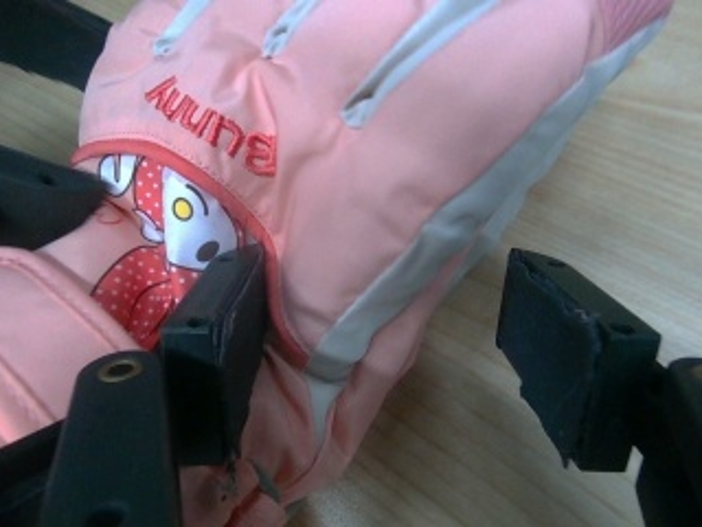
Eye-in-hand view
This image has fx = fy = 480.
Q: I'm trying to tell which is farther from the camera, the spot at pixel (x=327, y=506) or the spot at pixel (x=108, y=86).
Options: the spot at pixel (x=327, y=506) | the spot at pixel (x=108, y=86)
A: the spot at pixel (x=327, y=506)
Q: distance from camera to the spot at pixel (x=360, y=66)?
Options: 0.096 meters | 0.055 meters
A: 0.096 meters
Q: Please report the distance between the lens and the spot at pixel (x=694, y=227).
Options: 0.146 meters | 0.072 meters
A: 0.146 meters
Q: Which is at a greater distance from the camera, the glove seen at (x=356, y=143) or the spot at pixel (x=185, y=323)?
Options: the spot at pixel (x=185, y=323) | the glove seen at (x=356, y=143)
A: the glove seen at (x=356, y=143)
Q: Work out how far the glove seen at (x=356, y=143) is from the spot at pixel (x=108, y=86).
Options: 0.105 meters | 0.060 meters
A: 0.060 meters
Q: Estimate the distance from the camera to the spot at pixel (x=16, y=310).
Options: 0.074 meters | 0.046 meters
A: 0.074 meters
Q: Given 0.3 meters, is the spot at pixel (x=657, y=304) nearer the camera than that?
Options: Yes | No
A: Yes
